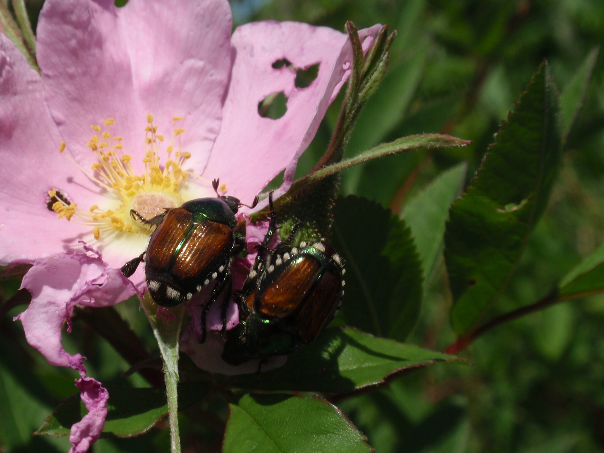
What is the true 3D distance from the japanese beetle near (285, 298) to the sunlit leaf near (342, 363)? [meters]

0.010

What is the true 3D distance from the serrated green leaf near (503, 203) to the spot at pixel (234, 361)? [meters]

0.029

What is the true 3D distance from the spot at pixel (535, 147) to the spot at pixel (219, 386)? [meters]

0.035

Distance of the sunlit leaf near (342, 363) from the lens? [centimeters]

8.1

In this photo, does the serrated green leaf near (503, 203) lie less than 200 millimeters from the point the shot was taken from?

Yes.

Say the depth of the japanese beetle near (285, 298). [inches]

3.0

